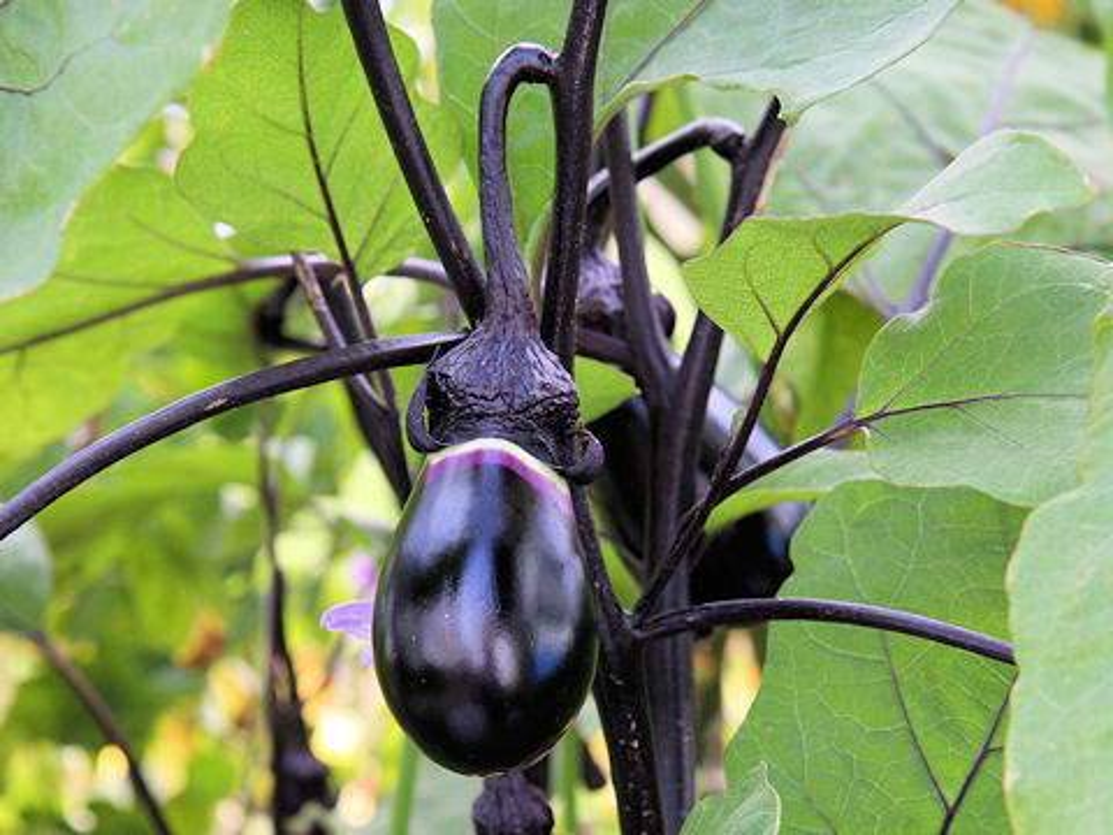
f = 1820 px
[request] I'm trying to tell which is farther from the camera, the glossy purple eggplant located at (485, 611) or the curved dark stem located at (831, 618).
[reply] the curved dark stem
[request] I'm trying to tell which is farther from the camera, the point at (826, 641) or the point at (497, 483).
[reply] the point at (826, 641)
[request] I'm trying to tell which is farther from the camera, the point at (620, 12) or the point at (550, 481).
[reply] the point at (620, 12)
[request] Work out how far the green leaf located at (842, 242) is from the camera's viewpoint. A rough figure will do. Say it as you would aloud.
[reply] fifty-six centimetres
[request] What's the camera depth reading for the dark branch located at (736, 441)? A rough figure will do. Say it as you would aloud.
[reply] fifty-eight centimetres
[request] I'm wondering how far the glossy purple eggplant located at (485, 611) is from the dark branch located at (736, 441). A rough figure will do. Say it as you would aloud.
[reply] twelve centimetres
